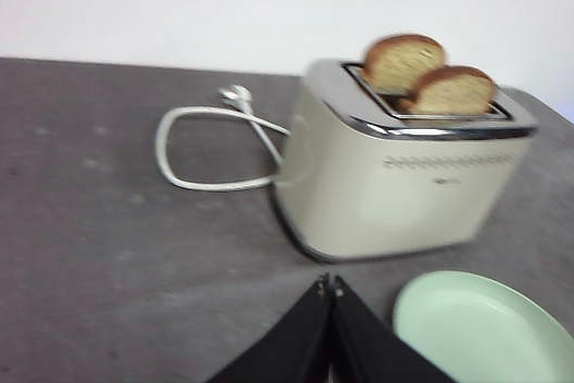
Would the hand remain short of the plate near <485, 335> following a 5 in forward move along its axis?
Yes
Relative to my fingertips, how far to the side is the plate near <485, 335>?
Right 16.0 cm
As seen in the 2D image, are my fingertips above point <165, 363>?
Yes
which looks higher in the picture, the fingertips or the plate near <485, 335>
The fingertips
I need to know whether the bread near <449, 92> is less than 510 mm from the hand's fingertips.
Yes
